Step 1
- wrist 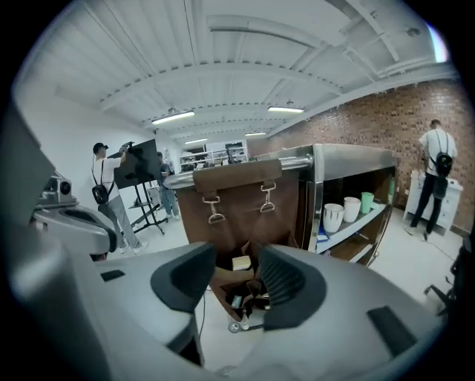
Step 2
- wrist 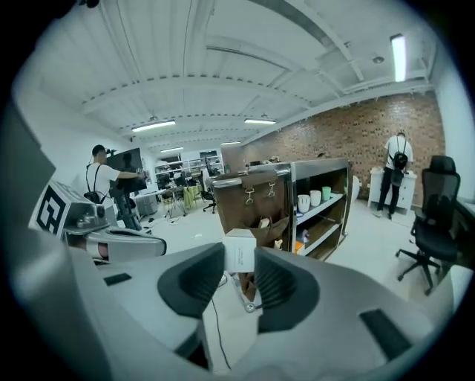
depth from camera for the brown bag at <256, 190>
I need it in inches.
16.0 in
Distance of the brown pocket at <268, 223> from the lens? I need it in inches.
16.3 in
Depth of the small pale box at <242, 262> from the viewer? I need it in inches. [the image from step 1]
7.3 in
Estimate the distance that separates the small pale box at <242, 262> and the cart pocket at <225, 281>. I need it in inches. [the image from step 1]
5.9 in
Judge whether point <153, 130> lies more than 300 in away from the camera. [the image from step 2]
No
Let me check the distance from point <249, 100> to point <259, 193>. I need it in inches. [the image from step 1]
147.0 in
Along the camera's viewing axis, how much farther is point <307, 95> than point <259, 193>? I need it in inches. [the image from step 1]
83.7 in
